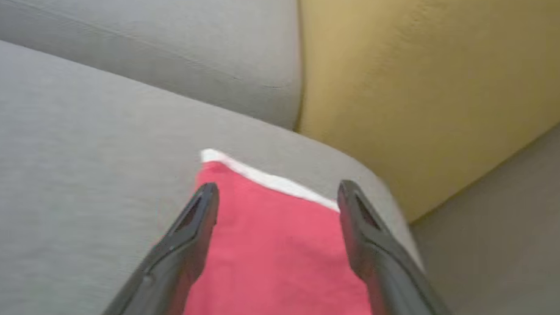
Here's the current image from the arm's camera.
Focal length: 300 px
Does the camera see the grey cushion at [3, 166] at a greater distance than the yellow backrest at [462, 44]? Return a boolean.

false

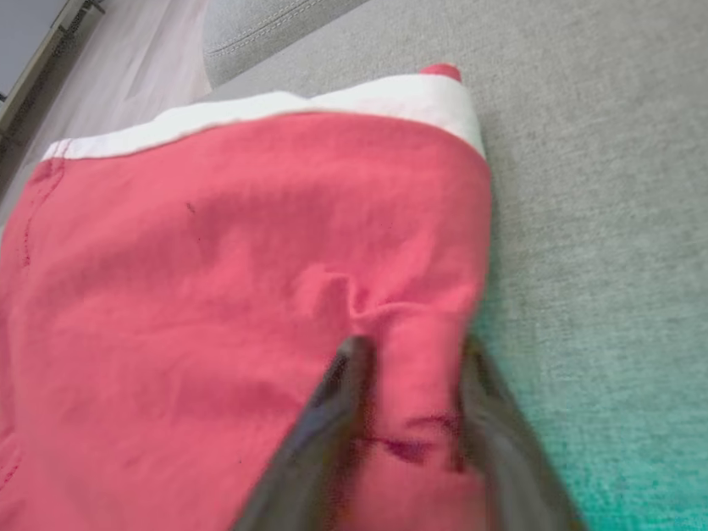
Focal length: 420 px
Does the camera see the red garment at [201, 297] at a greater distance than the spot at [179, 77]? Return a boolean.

false

